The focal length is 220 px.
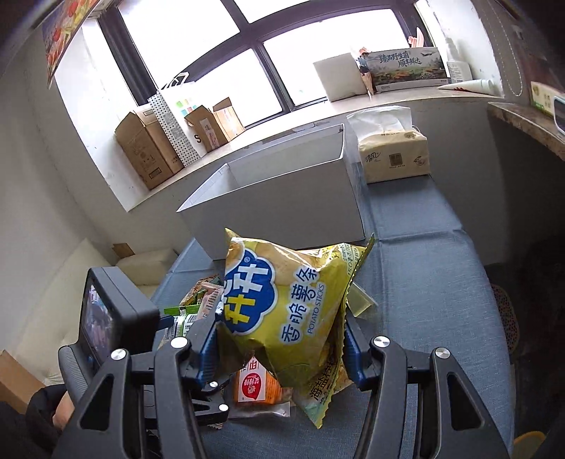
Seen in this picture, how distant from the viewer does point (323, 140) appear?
389 millimetres

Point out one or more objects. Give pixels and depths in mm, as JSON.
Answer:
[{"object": "tissue pack", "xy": [394, 155], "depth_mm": 326}, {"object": "blue table", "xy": [424, 282], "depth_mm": 194}, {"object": "white box", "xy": [279, 198], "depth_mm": 275}, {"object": "yellow chip bag", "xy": [286, 304], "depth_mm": 87}]

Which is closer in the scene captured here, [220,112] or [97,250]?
[220,112]

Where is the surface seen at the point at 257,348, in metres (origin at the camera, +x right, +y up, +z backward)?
(-0.009, -0.044, -0.084)

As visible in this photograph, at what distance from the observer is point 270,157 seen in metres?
0.447

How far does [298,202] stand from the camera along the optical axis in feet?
0.889

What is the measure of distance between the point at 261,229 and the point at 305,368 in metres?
0.247

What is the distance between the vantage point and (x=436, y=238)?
22.5cm

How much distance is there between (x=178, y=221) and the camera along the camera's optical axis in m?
0.794

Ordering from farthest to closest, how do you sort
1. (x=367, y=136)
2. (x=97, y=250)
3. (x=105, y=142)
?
(x=97, y=250), (x=105, y=142), (x=367, y=136)

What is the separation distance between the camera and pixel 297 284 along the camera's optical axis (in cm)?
8.9

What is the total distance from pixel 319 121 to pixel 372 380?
509 millimetres

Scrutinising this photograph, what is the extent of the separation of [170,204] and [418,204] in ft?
2.571

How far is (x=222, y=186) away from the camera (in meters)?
0.471

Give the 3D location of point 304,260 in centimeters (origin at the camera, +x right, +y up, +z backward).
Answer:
(1.2, -0.7, -9.7)

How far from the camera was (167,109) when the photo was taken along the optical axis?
723 millimetres

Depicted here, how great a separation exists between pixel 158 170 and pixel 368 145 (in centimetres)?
91.9

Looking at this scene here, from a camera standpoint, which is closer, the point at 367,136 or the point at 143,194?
the point at 367,136
